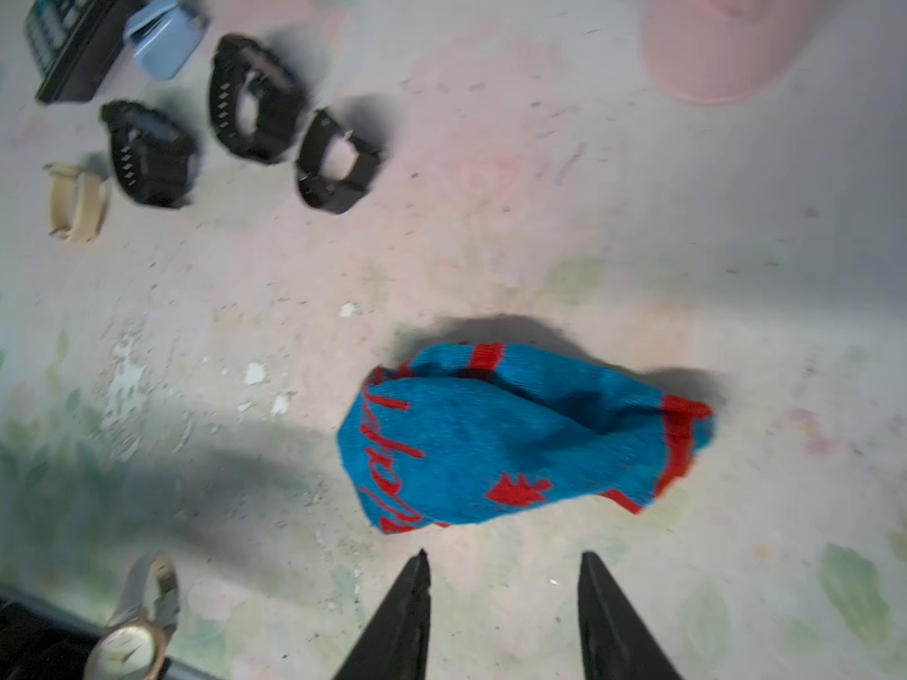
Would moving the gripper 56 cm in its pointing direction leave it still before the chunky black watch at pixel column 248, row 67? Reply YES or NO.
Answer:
NO.
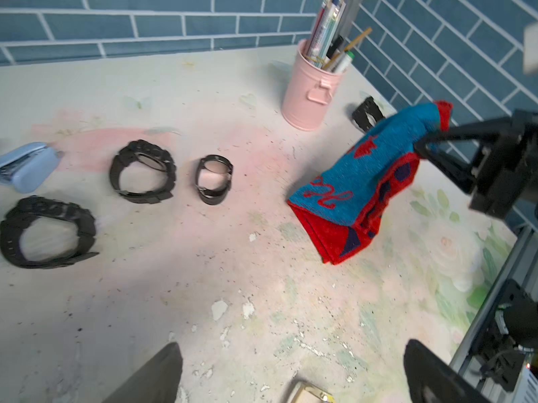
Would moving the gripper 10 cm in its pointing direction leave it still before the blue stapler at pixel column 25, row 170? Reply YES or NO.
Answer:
YES.
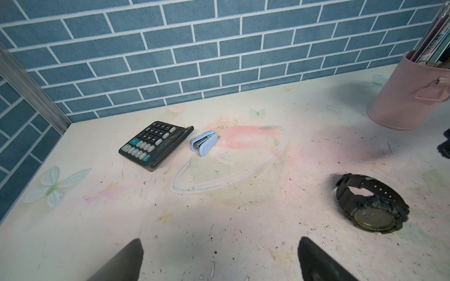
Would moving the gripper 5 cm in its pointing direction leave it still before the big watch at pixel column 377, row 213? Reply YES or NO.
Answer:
YES.
